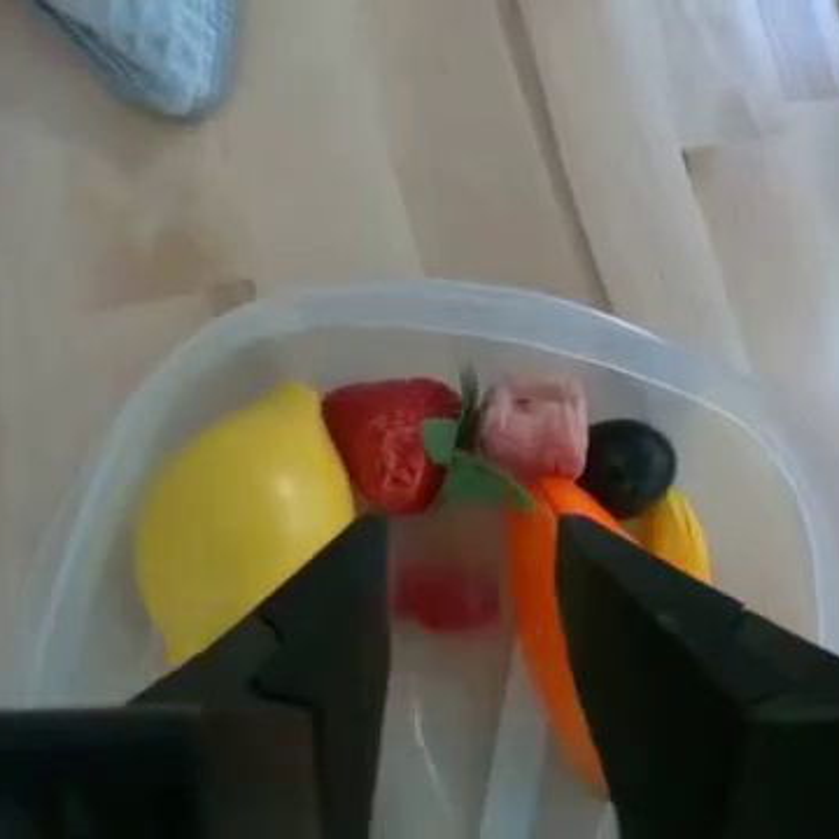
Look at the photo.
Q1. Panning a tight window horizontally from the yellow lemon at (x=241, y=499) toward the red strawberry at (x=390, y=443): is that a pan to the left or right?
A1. right

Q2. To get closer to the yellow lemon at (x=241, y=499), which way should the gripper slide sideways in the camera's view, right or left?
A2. left

